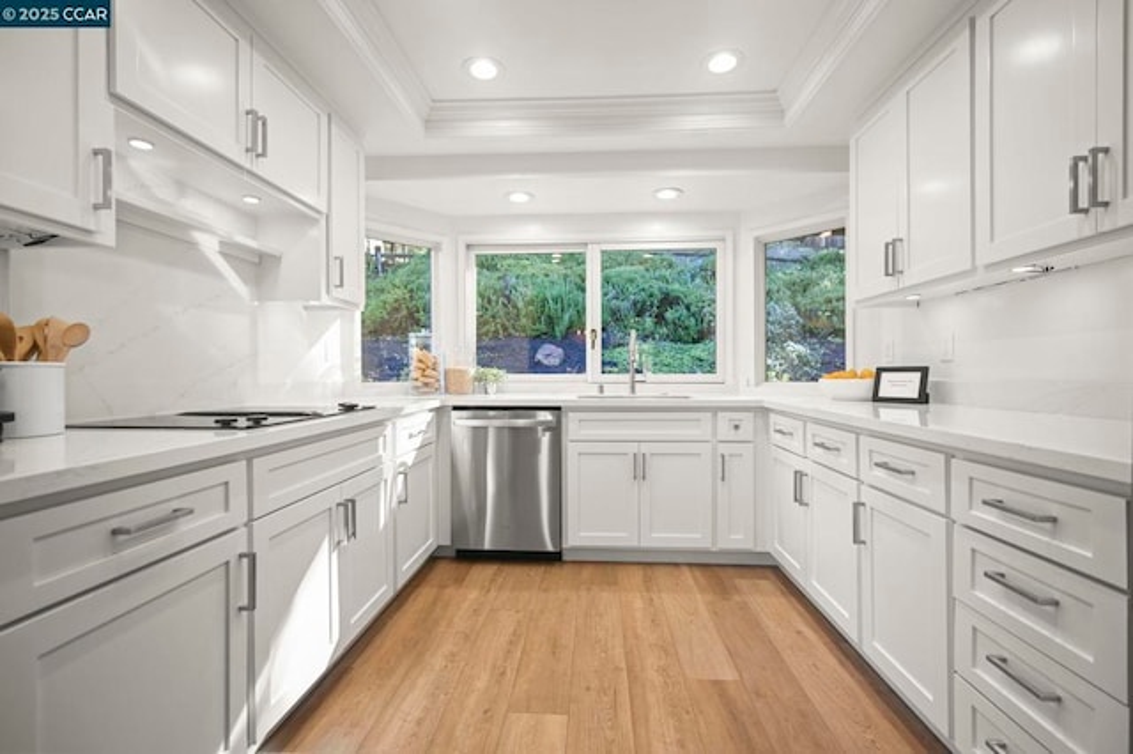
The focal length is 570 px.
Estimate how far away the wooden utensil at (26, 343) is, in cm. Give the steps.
Edge pixels: (26, 325), (26, 361)
Physical size: about 8.2 cm
Size in the image = 361 - 325 = 36 px
Distance = focal length * physical size / size in the image = 570 * 8.2 / 36 = 129.8 cm
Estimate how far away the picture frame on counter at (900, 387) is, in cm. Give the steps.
Edge pixels: (873, 385), (928, 385)
Physical size: about 24.3 cm
Size in the image = 928 - 873 = 55 px
Distance = focal length * physical size / size in the image = 570 * 24.3 / 55 = 251.8 cm
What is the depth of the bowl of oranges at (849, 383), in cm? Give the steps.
Edge pixels: (818, 384), (874, 385)
Physical size: about 26.9 cm
Size in the image = sqrt((874 - 818)^2 + (385 - 384)^2) = 56 px
Distance = focal length * physical size / size in the image = 570 * 26.9 / 56 = 273.8 cm
